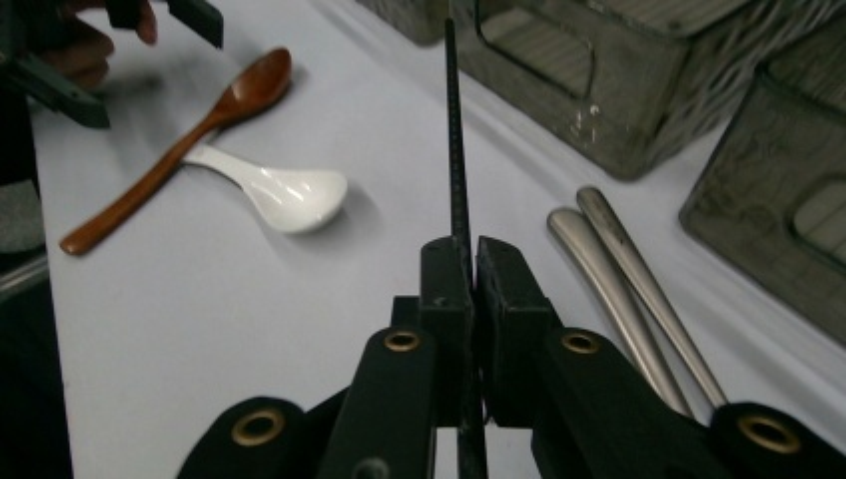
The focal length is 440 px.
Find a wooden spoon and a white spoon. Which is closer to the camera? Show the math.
Wooden spoon: at (256, 88), depth ≈ 28.6 cm
White spoon: at (298, 196), depth ≈ 22.7 cm
Comparison: 22.7 < 28.6
Answer: white spoon
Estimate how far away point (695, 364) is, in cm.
15.8
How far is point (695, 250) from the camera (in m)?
0.189
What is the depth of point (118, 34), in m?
0.398
